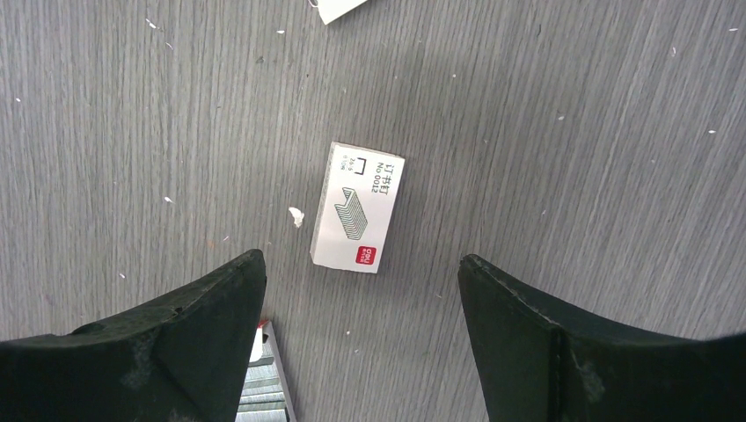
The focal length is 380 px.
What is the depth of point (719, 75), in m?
0.167
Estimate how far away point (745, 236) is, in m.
0.186
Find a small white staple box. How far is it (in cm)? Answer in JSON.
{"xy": [363, 170], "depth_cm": 16.1}
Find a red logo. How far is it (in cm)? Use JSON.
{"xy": [366, 252], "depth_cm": 17.1}
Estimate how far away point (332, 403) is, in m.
0.212
